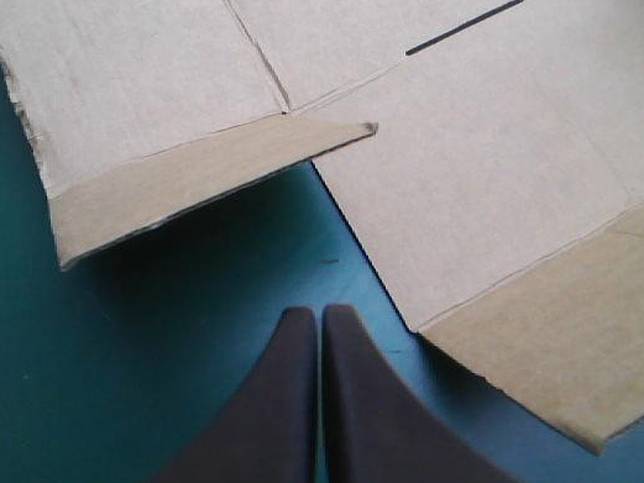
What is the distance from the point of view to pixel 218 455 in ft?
0.236

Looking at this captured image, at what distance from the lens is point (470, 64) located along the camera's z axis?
244mm

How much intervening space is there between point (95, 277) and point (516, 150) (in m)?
0.164

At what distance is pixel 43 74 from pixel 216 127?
73 mm

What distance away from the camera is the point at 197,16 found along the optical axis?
24.7 centimetres

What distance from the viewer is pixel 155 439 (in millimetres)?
211

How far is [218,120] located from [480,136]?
103mm

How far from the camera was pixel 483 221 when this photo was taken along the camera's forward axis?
22.9cm

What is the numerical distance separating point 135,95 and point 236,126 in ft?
0.140

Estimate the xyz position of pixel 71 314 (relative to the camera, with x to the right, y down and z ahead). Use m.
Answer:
(-0.089, 0.026, 0.219)

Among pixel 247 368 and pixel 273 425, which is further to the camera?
pixel 247 368

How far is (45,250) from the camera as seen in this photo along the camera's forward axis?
22.4 cm

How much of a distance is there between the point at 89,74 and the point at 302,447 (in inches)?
8.22

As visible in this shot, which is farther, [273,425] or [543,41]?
[543,41]

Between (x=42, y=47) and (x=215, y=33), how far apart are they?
0.069m

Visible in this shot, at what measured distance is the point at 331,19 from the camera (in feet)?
0.813

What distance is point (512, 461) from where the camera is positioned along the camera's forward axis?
211 mm

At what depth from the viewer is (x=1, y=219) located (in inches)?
8.92

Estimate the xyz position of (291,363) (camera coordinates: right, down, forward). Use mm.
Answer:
(-5, 18, 95)

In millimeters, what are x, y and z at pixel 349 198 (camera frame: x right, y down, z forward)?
(10, -16, 231)
